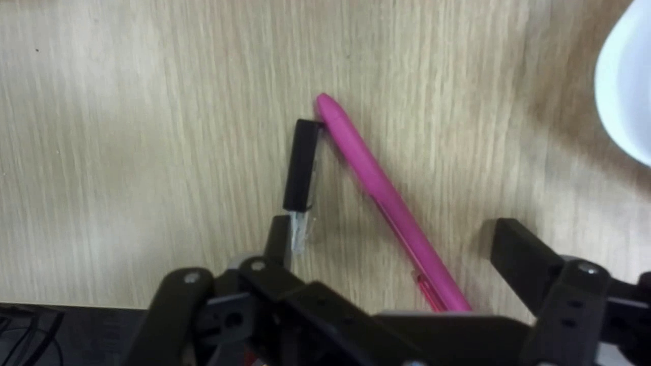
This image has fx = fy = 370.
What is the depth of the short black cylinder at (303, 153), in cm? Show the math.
Real size ≈ 3.8 cm
Opposite edges: (295, 211), (309, 119)
Apparent size = √((309 − 295)² + (211 − 119)²) = 93 px
Depth = focal length × real size ÷ apparent size = 370 × 3.8 ÷ 93 = 15.1 cm
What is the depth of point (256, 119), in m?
0.17
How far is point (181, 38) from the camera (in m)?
0.17
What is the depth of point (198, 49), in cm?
16.7
